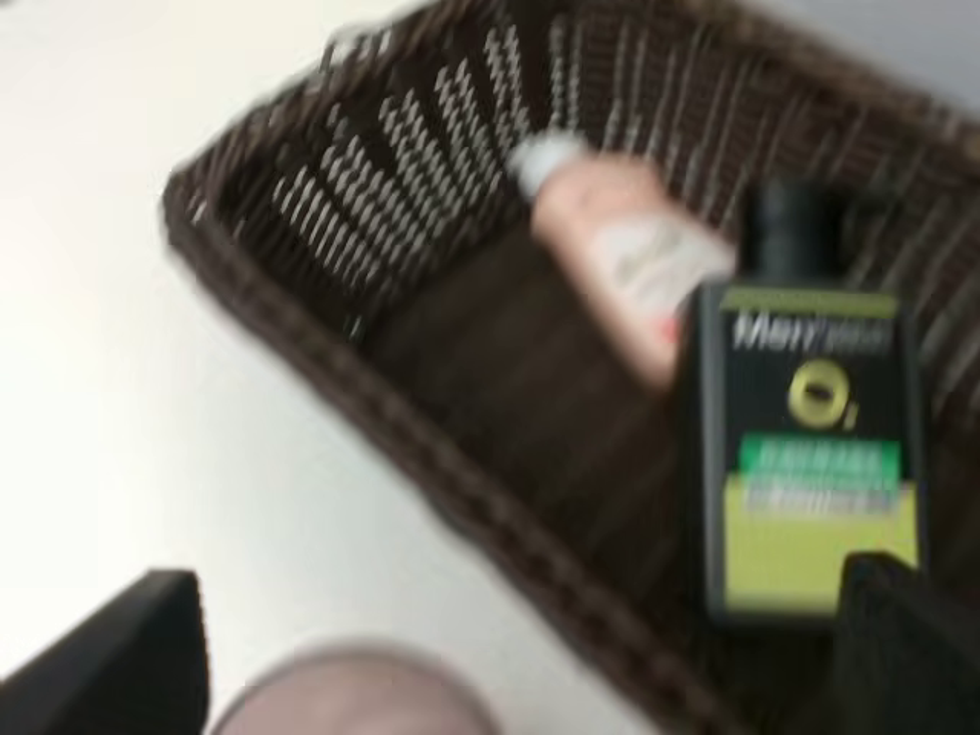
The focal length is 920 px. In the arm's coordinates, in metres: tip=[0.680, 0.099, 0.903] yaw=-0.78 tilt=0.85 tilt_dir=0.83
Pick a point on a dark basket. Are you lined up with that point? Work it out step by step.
Dark basket: pixel (676, 80)
Where the gripper would land if lowered vertically: below the image
Error right in the image ≈ 0.060 m
Error up in the image ≈ 0.220 m
Image right, in the arm's axes = (cos(yaw), sin(yaw)) = (cos(-0.78), sin(-0.78)) = (0.711, -0.703)
Image up, in the arm's axes = (-sin(yaw), cos(yaw)) = (0.703, 0.711)
Move = error right · image right + error up · image up = 0.060 · (0.711, -0.703) + 0.220 · (0.703, 0.711) = (0.197, 0.114) m
New position = tip + move = (0.680, 0.099) + (0.197, 0.114) = (0.877, 0.213) m
Length of the move = √(0.197² + 0.114²) = 0.228 m
Lined up (within 0.02 m)? 0.228 ≥ 0.02, so no
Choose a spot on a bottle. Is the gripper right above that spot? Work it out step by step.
Bottle: pixel (818, 352)
Where the gripper would land if lowered vertically: below the image
Error right in the image ≈ 0.086 m
Error up in the image ≈ 0.096 m
Image right, in the arm's axes = (cos(yaw), sin(yaw)) = (cos(-0.78), sin(-0.78)) = (0.711, -0.703)
Image up, in the arm's axes = (-sin(yaw), cos(yaw)) = (0.703, 0.711)
Move = error right · image right + error up · image up = 0.086 · (0.711, -0.703) + 0.096 · (0.703, 0.711) = (0.129, 0.008) m
New position = tip + move = (0.680, 0.099) + (0.129, 0.008) = (0.809, 0.107) m
Length of the move = √(0.129² + 0.008²) = 0.129 m
Lined up (within 0.02 m)? 0.129 ≥ 0.02, so no
